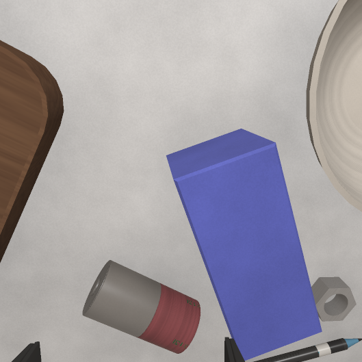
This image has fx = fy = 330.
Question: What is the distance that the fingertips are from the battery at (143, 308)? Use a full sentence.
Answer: The gap between the jaw tips and the battery at (143, 308) is about 24 mm.

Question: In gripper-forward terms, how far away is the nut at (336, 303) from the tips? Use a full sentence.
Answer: Along the gripper's pointing direction, the nut at (336, 303) lies ahead of the fingertips by 63 mm.

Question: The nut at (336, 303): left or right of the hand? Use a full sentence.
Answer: In the photo, the nut at (336, 303) is found to the right of the gripper.

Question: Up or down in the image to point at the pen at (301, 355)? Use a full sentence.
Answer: Per the wrist feed, pointing the jaws at the pen at (301, 355) needs a move down.

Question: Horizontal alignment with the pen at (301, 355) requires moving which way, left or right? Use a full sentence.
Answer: In the photo, the pen at (301, 355) is found to the right of the gripper.

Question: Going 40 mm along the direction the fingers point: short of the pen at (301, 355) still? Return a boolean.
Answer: true

